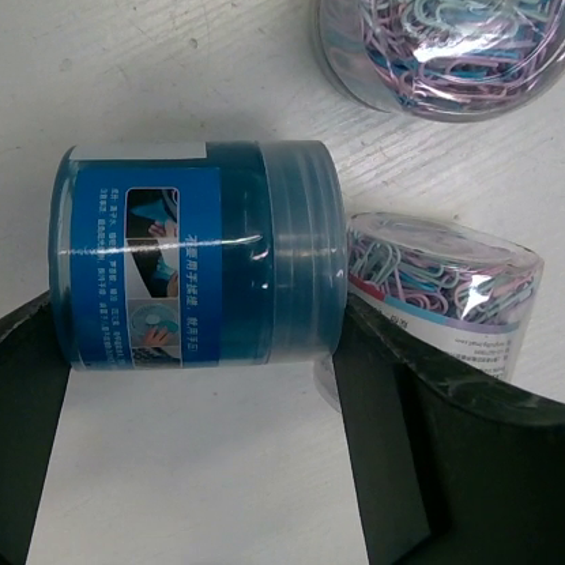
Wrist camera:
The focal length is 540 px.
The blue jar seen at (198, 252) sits 12.4 cm from the camera.
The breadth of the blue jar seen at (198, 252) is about 7.0 cm.
